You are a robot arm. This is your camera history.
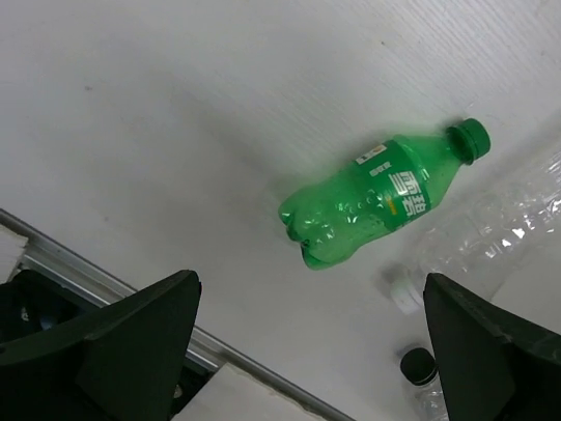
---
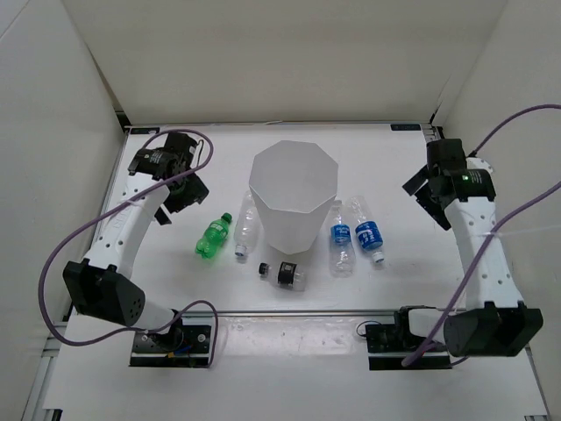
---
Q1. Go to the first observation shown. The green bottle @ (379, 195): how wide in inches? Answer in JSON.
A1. {"answer_in": 2.3}

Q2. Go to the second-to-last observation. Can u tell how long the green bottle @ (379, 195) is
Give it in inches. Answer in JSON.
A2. {"answer_in": 6.3}

